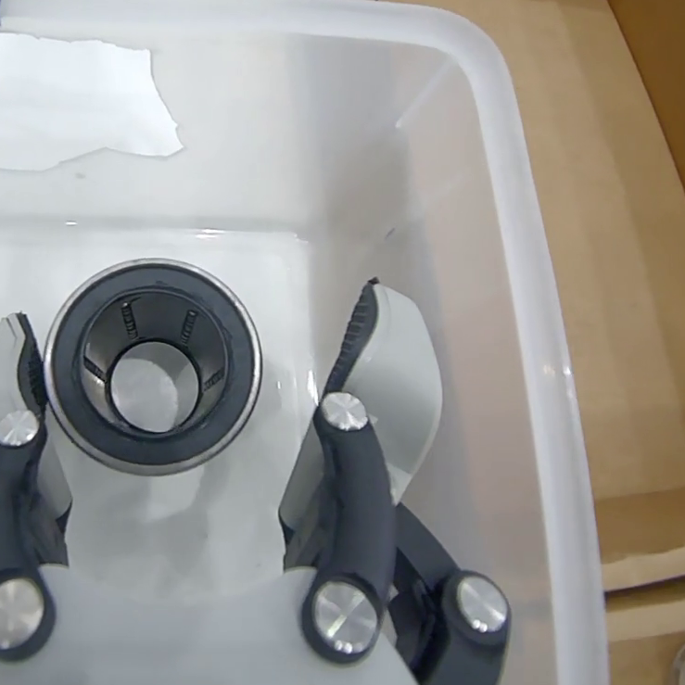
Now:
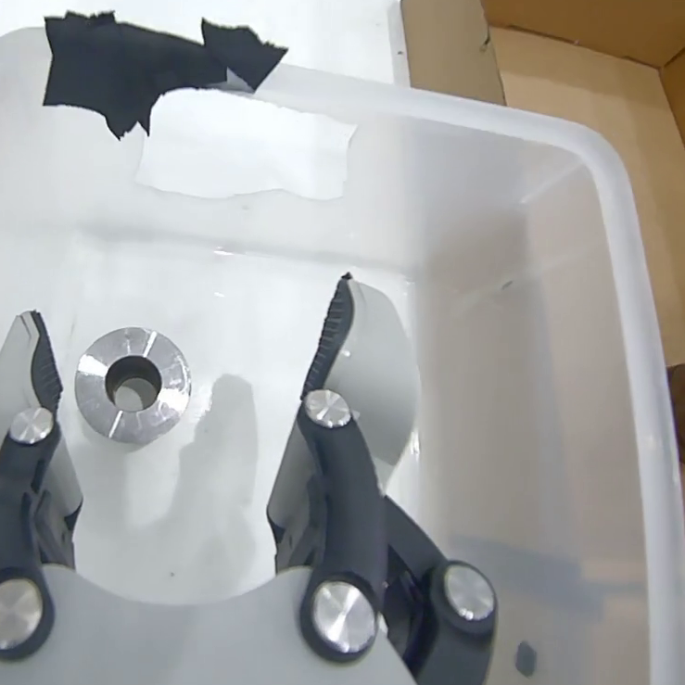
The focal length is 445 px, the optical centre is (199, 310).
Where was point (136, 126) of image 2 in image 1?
out of view
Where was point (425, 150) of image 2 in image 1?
[253, 72]
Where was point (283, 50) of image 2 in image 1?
out of view
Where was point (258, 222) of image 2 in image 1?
[107, 192]
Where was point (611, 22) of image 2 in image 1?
out of view
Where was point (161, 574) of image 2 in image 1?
hidden
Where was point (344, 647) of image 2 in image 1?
on the gripper
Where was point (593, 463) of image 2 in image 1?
[490, 455]
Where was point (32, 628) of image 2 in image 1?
on the gripper
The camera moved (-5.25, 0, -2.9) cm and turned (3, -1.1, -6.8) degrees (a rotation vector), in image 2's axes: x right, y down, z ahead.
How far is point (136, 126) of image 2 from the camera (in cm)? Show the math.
In image 1: out of view, so can't triangulate
Depth by eye: about 14.6 cm
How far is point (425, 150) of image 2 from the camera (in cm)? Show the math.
In image 1: (253, 72)
Lens distortion: too large to triangulate
Depth by eye: about 14.4 cm
